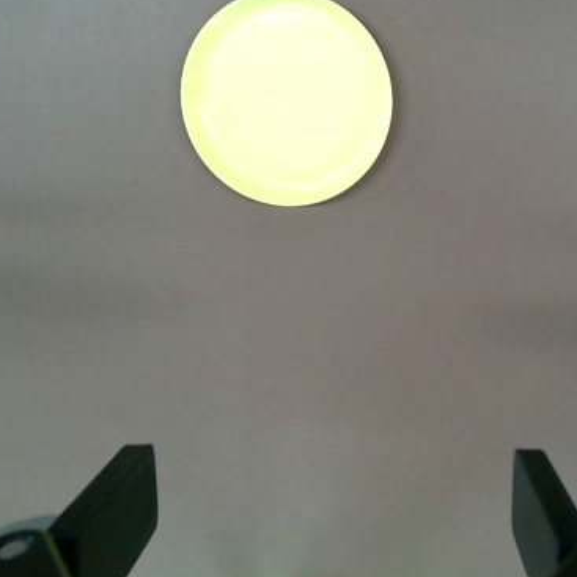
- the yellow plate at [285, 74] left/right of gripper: left
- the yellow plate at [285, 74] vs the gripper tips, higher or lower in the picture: higher
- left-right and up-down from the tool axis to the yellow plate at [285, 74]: 7 centimetres to the left, 16 centimetres up
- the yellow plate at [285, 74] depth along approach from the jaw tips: 39 centimetres
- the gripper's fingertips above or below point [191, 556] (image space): above
